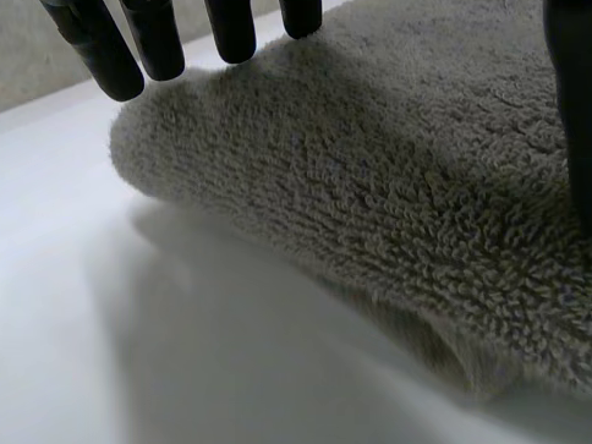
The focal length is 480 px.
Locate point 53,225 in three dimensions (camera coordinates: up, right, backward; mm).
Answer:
(-2, -164, -328)

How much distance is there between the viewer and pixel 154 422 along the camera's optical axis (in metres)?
0.19

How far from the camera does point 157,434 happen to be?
0.18m

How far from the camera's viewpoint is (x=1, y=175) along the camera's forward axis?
423mm

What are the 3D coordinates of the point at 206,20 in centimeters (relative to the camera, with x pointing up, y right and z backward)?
(29.3, -13.0, -68.6)

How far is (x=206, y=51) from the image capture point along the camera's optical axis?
24.44 inches

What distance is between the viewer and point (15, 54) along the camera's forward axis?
58.6 centimetres

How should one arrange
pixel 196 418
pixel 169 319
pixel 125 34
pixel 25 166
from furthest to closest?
pixel 125 34 → pixel 25 166 → pixel 169 319 → pixel 196 418

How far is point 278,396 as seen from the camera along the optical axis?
18.5 cm

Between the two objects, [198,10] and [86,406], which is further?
[198,10]

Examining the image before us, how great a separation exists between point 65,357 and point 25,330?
0.04 meters

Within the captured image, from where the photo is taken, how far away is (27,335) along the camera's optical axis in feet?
0.80

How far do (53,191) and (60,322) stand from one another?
0.16 m

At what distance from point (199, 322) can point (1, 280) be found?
0.474 feet

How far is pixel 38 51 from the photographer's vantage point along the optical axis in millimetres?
597

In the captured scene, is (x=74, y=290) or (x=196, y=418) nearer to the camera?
(x=196, y=418)

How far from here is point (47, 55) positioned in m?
0.60

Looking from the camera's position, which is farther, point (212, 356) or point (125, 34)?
point (125, 34)

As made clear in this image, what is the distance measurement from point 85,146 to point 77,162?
33mm

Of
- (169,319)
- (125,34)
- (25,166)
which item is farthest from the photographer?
(125,34)

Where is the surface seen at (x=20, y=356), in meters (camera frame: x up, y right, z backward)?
(-0.064, -0.131, -0.233)

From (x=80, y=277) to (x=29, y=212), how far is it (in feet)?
0.37

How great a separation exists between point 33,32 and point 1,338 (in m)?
0.48
